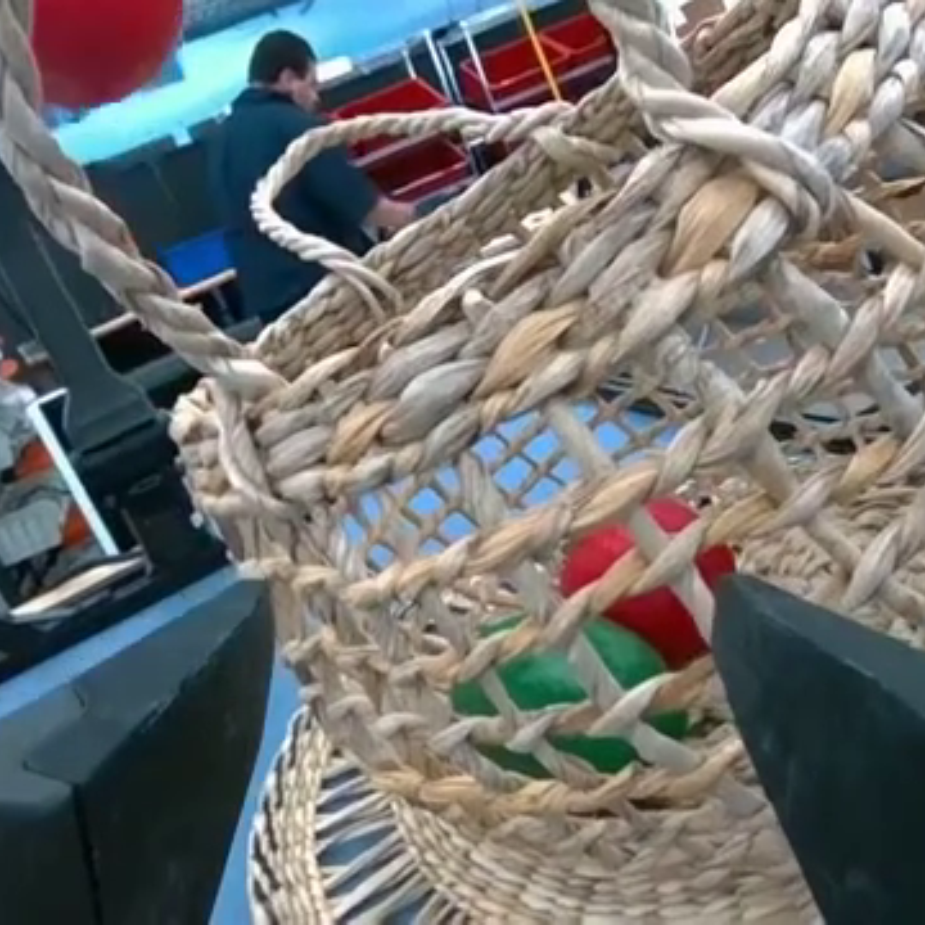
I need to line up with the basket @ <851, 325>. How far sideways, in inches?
2.6 inches to the right, roughly.
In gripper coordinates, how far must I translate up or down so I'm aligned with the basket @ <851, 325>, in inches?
It's 1.1 inches up in the gripper's frame.
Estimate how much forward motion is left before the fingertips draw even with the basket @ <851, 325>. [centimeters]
About 4.7 centimeters, forward only.
